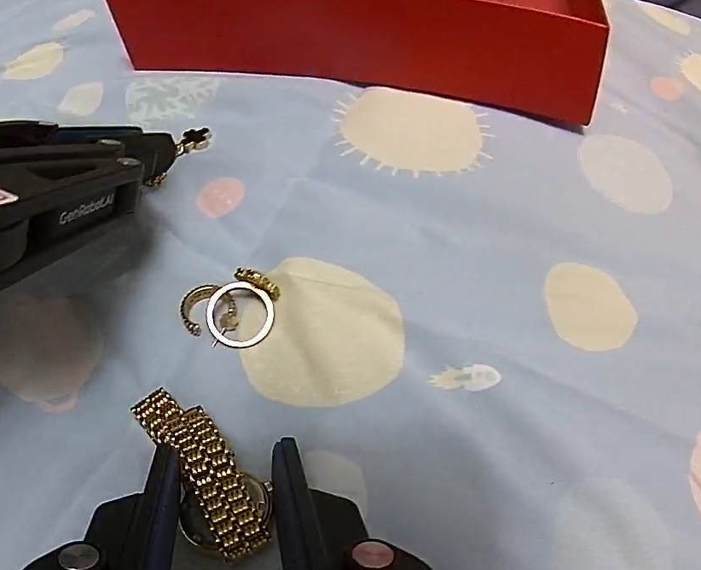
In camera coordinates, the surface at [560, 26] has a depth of 177 millimetres.
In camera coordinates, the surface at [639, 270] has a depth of 171 millimetres.
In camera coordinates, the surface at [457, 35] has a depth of 198 millimetres.
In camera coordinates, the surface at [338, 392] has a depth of 145 millimetres.
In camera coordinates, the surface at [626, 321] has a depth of 159 millimetres.
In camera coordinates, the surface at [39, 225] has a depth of 101 millimetres.
